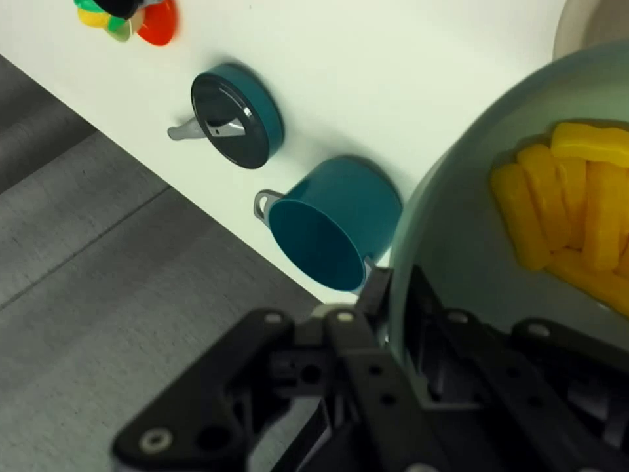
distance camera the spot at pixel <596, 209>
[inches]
7.6in
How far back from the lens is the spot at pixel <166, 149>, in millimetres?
723mm
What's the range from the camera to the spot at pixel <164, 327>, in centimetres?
90.8cm
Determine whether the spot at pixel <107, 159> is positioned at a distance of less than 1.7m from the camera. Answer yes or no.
yes
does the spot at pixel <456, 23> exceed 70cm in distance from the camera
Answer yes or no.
no
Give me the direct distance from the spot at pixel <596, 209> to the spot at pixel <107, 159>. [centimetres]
100.9cm
